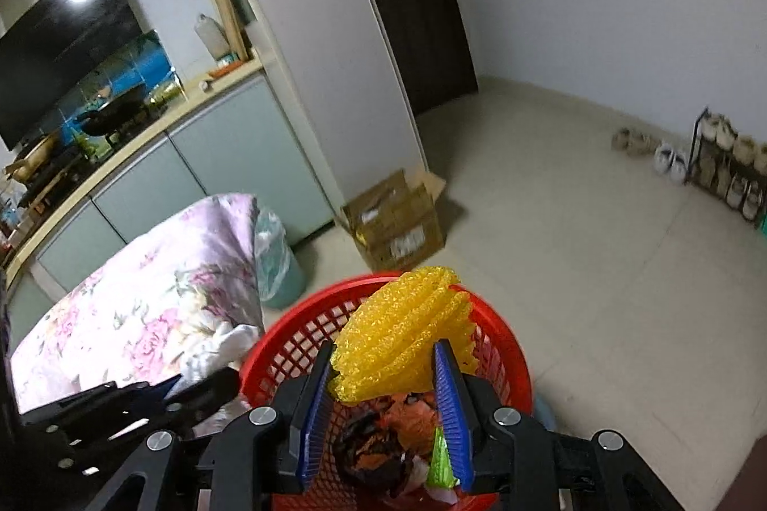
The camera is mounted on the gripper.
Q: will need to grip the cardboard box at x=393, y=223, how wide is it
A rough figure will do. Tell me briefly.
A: The physical width of the cardboard box at x=393, y=223 comes out to 30 cm.
